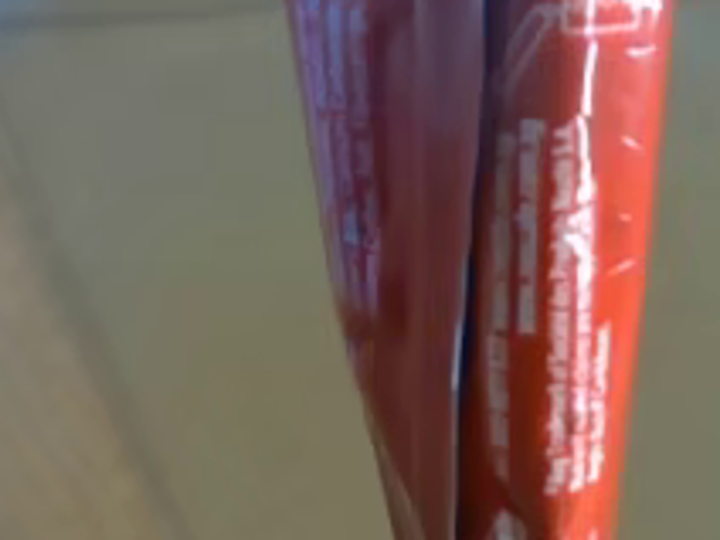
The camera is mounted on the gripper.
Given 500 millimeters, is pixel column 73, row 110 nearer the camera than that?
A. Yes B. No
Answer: A. Yes
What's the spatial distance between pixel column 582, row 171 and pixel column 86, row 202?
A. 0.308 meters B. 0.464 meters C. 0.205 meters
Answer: C. 0.205 meters
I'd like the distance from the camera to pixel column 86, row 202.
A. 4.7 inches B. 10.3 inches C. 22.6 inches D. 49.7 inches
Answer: B. 10.3 inches
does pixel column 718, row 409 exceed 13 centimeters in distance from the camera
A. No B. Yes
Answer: B. Yes
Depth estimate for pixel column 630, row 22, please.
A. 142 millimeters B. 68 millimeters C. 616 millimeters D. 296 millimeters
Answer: B. 68 millimeters
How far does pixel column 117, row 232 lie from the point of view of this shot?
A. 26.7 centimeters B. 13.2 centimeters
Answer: A. 26.7 centimeters
